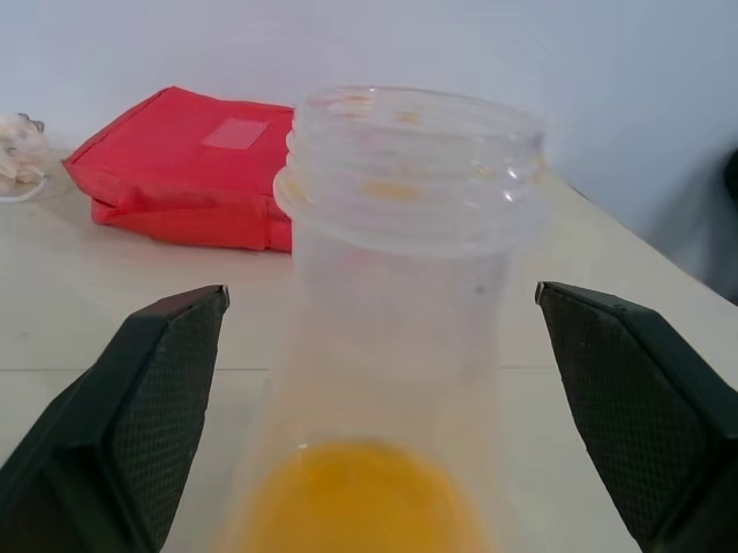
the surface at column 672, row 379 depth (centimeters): 6
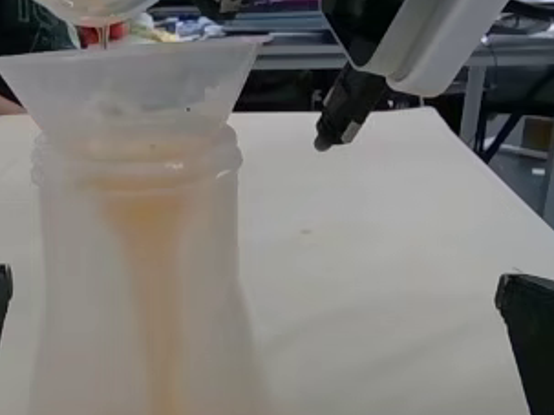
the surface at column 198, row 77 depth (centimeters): 13
